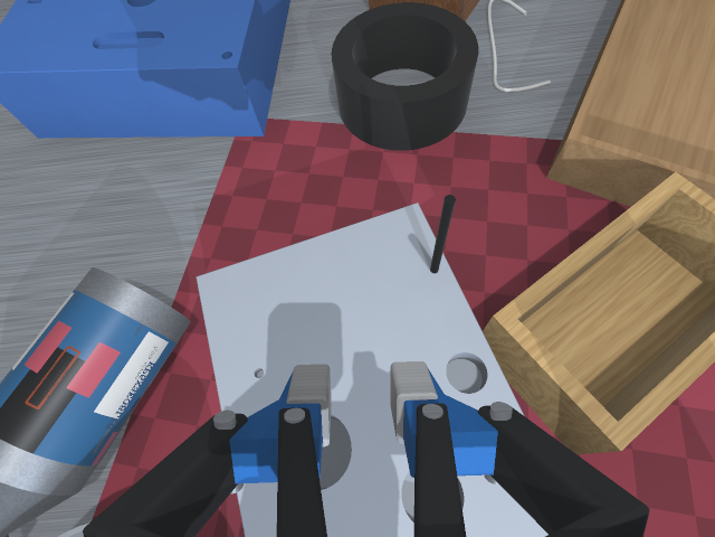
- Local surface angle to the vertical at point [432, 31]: 0°
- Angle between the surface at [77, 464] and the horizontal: 80°
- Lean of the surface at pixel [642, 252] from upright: 90°
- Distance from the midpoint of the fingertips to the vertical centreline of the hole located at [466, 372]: 5 cm
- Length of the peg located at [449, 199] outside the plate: 7 cm
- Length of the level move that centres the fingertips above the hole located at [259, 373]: 6 cm
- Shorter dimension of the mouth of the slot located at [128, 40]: 2 cm
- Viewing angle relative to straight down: 26°
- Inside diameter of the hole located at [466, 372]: 2 cm
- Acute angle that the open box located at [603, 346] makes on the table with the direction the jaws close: 34°
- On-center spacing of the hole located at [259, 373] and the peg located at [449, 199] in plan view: 11 cm
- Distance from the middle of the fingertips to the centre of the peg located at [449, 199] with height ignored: 9 cm
